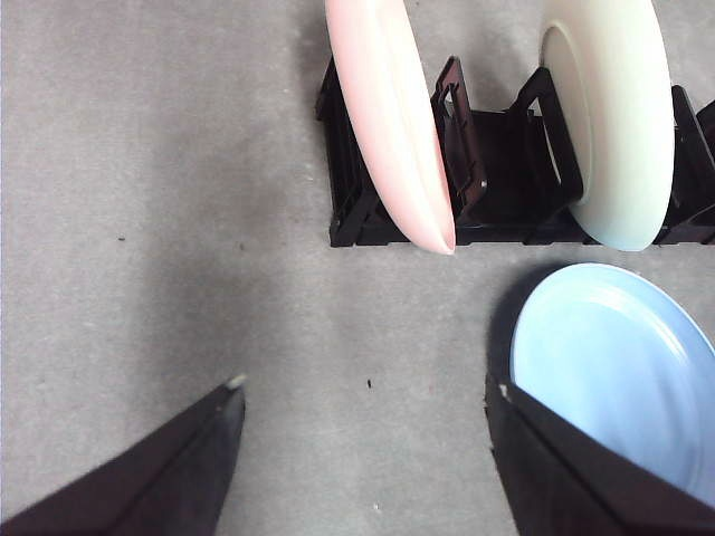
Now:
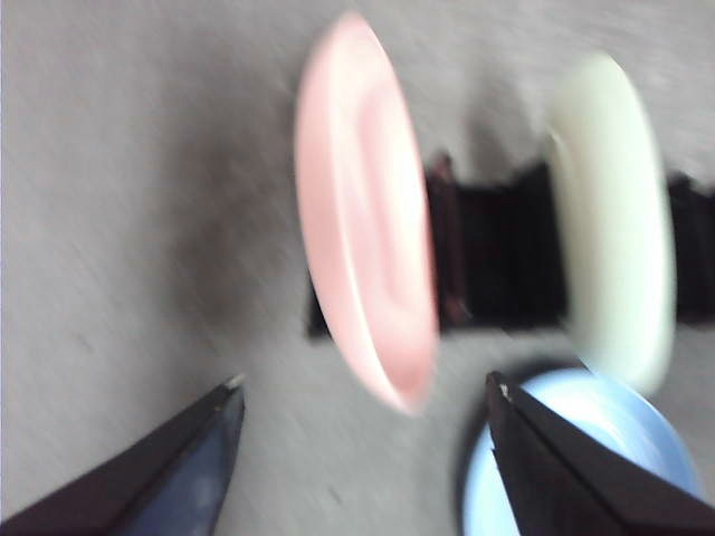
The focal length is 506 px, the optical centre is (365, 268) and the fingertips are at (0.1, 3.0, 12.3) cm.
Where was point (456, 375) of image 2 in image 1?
[477, 278]
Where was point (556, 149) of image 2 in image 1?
[560, 34]
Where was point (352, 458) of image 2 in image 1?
[382, 347]
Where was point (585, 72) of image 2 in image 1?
out of view
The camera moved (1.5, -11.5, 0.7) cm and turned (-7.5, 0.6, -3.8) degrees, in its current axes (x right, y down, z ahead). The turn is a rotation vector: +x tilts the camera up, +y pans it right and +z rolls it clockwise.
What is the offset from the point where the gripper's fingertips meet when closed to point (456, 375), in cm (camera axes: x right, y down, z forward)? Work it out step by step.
Same point in image 1: (477, 278)
Lens distortion: small
Without the rotation = (477, 278) rotated by (7.5, -0.6, 3.8) degrees = (473, 219)
Disparity in y = 219 - 375 = -156 px
Pixels from centre = 219 - 268 = -49 px
Depth = (focal length * move down - pixels from centre * move ahead) / disparity = (506 * (-11.5) - (-49) * 0.7) / (-156) = (-5819 - (-34.3)) / (-156) = -5784.7 / (-156) = 37.1 cm
Right of the camera = (x - centre x) * depth / focal length = (456 - 365) * 37.1 / 506 = 6.7 cm
Down from the camera = (y - centre y) * depth / focal length = (375 - 268) * 37.1 / 506 = 7.8 cm
From the fingertips = (right, down, depth) - fingertips = (6.7, 7.8, 37.1) - (0.1, 3.0, 12.3) = (6.6, 4.8, 24.8) cm
Between the fingers? no
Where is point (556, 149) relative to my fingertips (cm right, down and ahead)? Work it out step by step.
Same point in image 1: (560, 34)
Lens distortion: small
Without the rotation = (560, 34) rotated by (7.5, -0.6, 3.8) degrees = (586, -36)
Disparity in y = -36 - 149 = -185 px
Pixels from centre = -36 - 268 = -304 px
Depth = (focal length * move down - pixels from centre * move ahead) / disparity = (506 * (-11.5) - (-304) * 0.7) / (-185) = (-5819 - (-212.8)) / (-185) = -5606.2 / (-185) = 30.3 cm
Right of the camera = (x - centre x) * depth / focal length = (556 - 365) * 30.3 / 506 = 11.4 cm
Down from the camera = (y - centre y) * depth / focal length = (149 - 268) * 30.3 / 506 = -7.1 cm
From the fingertips = (right, down, depth) - fingertips = (11.4, -7.1, 30.3) - (0.1, 3.0, 12.3) = (11.3, -10.1, 18.0) cm
Between the fingers? no
